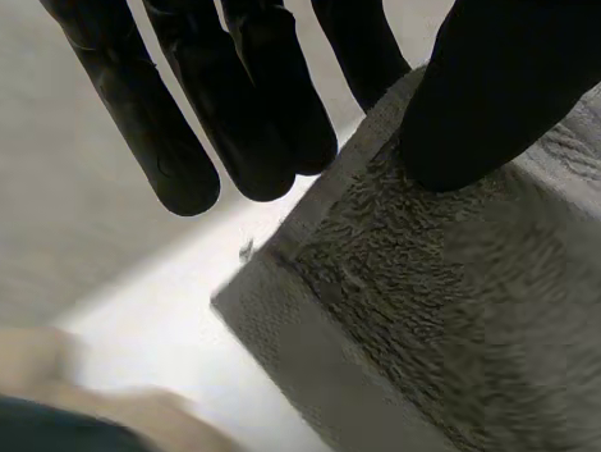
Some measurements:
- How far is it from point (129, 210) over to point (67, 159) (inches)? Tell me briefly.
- Going straight from point (129, 210) to point (67, 159) covers 3.3in.
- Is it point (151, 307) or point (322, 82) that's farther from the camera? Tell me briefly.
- Out of point (151, 307) and point (322, 82), the one further from the camera is point (322, 82).
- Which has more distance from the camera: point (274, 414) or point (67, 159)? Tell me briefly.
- Of point (67, 159) and point (274, 414), the one with the larger depth is point (67, 159).
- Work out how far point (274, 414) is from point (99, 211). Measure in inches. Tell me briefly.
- The Euclidean distance from point (274, 414) to point (99, 211) measures 15.0in.
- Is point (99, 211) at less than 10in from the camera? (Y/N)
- N
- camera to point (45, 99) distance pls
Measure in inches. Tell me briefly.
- Point (45, 99) has a depth from the camera of 20.4in.
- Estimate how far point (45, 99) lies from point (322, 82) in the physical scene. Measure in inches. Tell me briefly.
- The segment joining point (322, 82) and point (45, 99) has a length of 12.5in.
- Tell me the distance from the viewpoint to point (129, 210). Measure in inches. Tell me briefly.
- From the viewpoint of this photo, point (129, 210) is 22.7in away.
